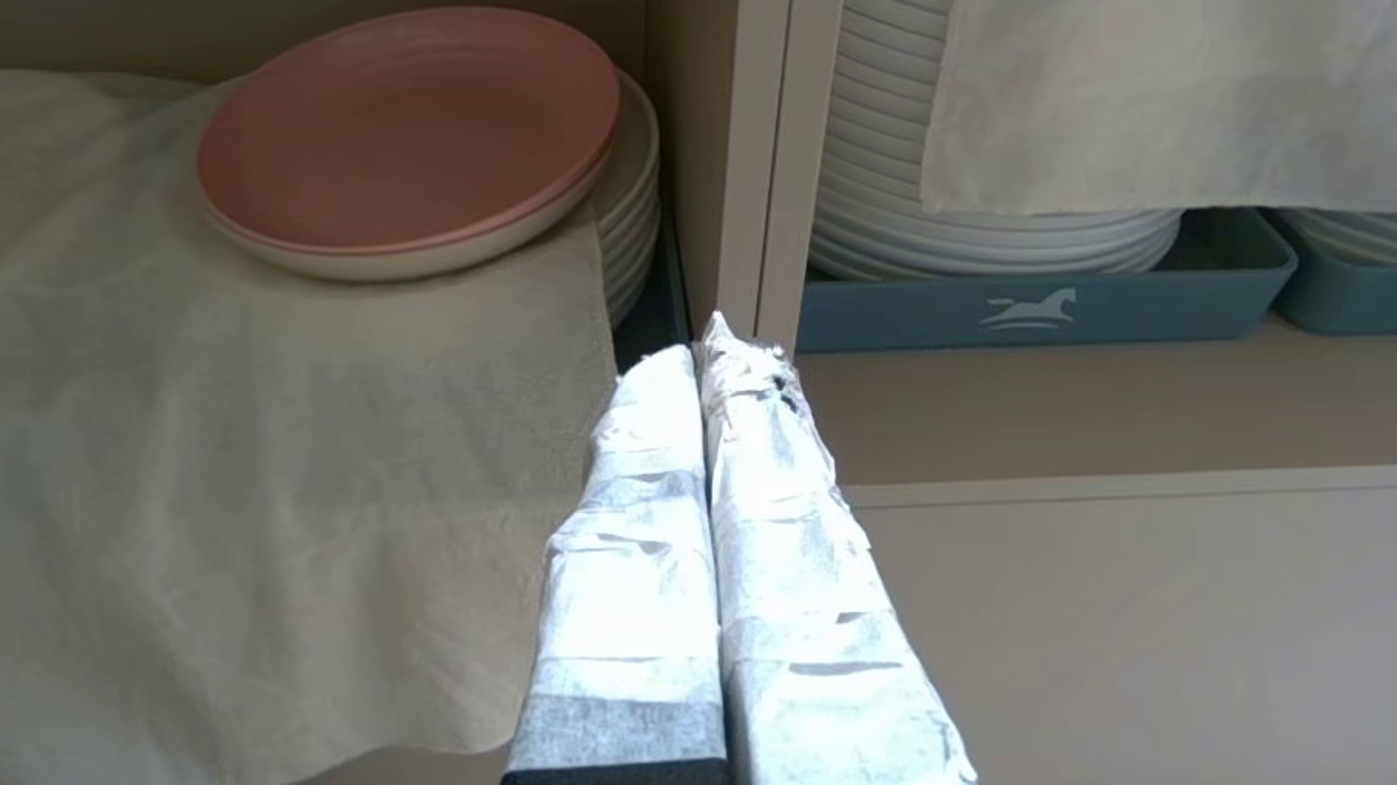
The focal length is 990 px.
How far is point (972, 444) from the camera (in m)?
0.421
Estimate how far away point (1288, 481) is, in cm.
41.8
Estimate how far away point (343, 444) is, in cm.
39.5
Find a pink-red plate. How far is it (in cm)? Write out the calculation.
Location: (404, 149)
Edges: (202, 186), (619, 103)
Span in pixels = √((619 - 202)² + (186 - 103)²) = 425 px
Actual span ≈ 17.9 cm
Depth = focal length × actual span / span in pixels = 990 × 17.9 / 425 = 41.7 cm
